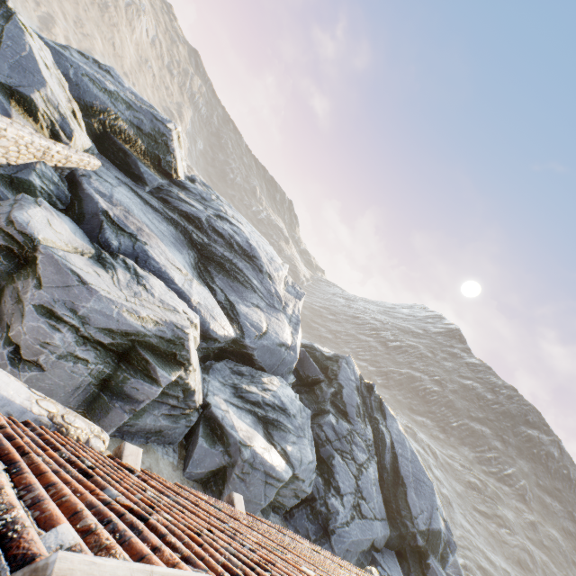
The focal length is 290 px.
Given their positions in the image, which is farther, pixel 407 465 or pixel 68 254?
pixel 407 465

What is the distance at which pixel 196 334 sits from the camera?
10883mm

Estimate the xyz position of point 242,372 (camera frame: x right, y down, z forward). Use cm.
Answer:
(-230, 426, 1457)

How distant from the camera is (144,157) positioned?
17.4m

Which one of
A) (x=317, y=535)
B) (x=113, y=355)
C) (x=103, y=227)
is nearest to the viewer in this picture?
(x=113, y=355)

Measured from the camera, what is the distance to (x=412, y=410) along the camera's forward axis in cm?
7425

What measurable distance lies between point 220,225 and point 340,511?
1663 cm

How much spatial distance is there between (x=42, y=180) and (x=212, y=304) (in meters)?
7.81

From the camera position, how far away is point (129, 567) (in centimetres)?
87

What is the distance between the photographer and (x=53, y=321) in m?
6.32

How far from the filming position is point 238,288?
16875 millimetres

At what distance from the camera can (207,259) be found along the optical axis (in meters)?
16.7

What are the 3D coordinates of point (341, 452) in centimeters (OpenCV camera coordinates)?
(303, 929, 1630)

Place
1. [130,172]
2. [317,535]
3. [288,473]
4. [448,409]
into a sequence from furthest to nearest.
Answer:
[448,409] > [130,172] > [317,535] > [288,473]

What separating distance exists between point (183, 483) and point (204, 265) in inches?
404

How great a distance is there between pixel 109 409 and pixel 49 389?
1.54 metres

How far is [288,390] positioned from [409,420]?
6588 cm

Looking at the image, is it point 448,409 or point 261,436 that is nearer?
point 261,436

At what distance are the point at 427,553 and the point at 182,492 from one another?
18632 millimetres

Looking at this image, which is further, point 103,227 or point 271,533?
point 103,227

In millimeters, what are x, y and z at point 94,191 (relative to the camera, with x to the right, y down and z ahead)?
(-7855, -3937, 11719)

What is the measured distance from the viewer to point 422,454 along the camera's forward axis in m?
48.0

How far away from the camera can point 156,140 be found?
56.6ft
